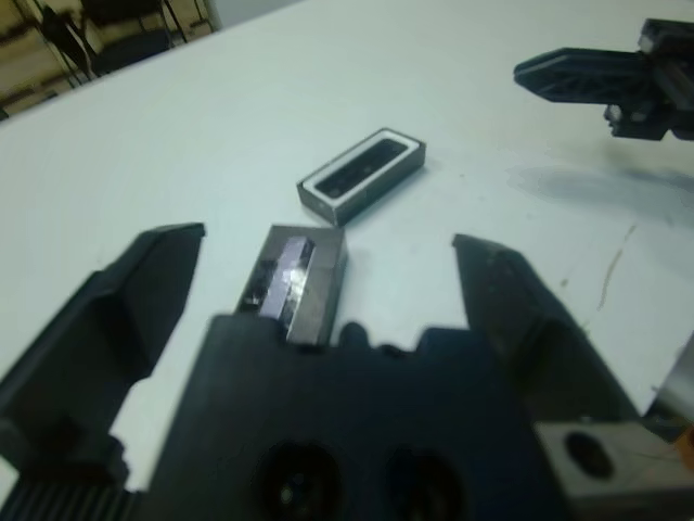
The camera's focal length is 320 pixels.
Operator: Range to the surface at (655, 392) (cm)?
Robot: 15.0
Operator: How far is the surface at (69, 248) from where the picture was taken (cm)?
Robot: 28.4
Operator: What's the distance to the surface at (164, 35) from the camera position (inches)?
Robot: 83.2
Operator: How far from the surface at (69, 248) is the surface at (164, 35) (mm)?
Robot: 2529
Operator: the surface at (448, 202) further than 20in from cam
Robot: Nope
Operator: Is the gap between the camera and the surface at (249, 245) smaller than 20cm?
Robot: Nope
